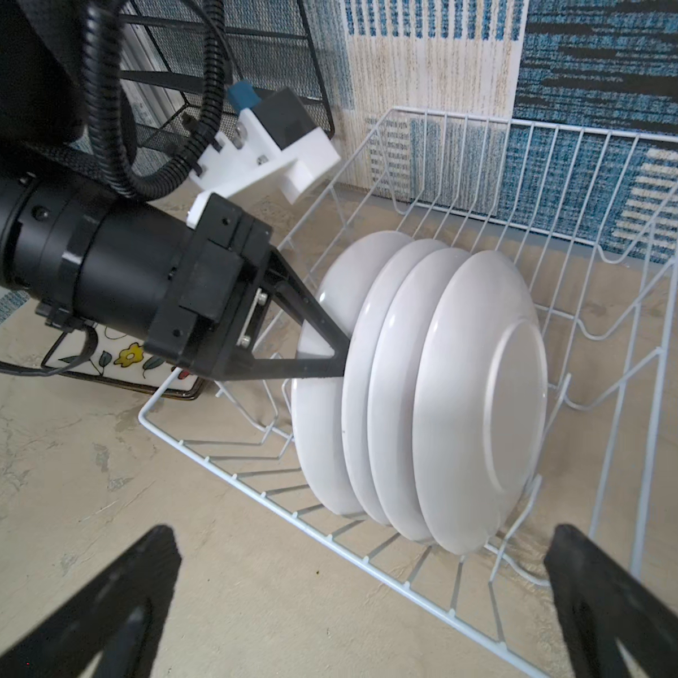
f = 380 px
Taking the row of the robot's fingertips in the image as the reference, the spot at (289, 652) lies below it.
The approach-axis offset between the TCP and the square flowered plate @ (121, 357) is 32.1 centimetres.
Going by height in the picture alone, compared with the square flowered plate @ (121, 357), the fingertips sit lower.
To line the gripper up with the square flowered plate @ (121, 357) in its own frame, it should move 28.5 centimetres to the left and 13.2 centimetres down.
